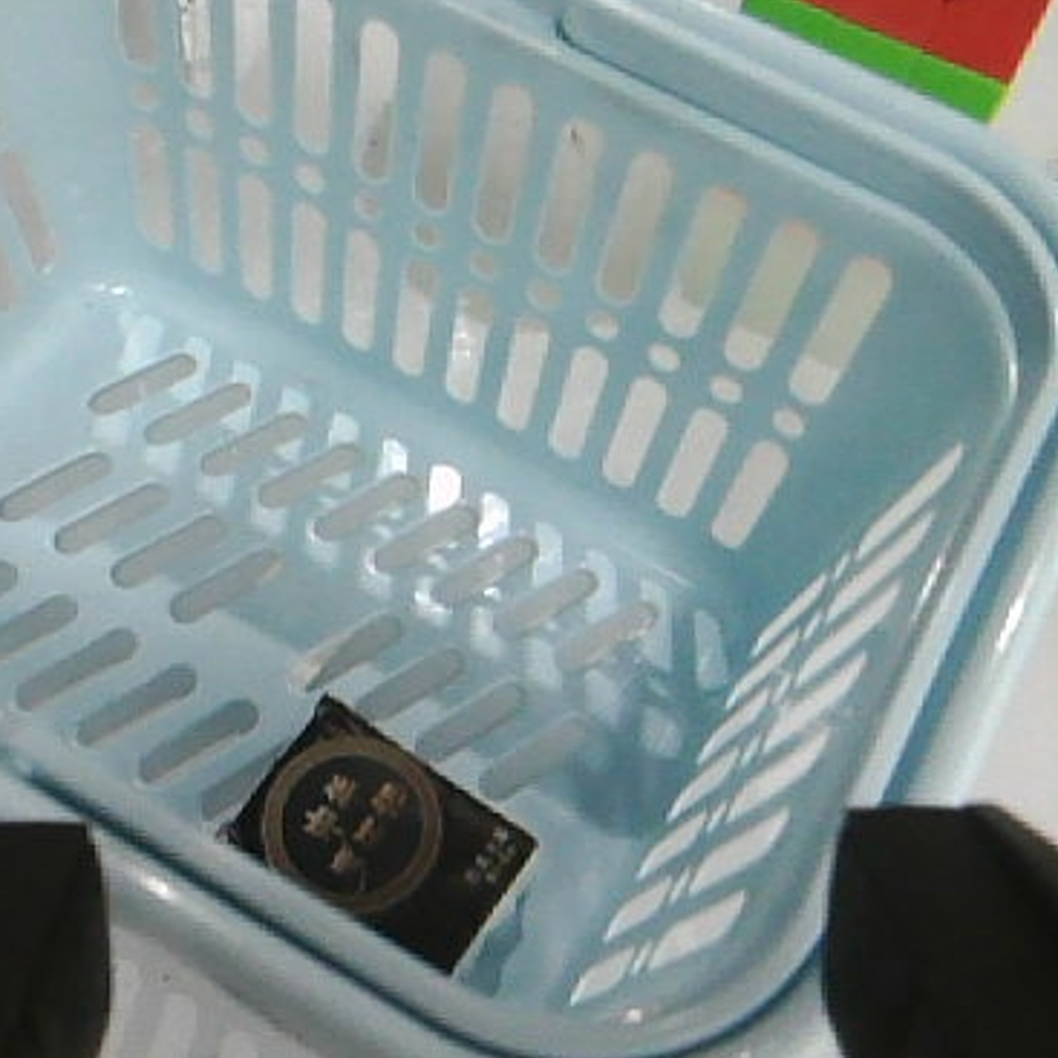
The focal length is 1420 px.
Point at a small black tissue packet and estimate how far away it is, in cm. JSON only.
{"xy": [353, 820], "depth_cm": 37.9}
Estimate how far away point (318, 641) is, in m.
0.432
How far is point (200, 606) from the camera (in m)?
0.436
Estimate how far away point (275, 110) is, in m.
0.391
